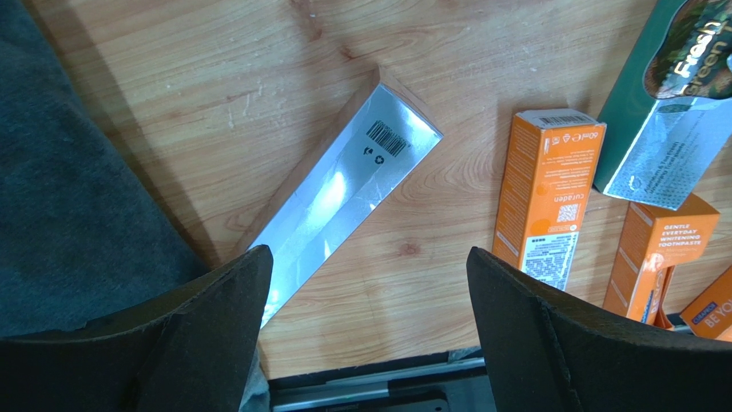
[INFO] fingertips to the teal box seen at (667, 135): 16.8 cm
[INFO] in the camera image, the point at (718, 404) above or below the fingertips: below
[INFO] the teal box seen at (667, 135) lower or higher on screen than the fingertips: higher
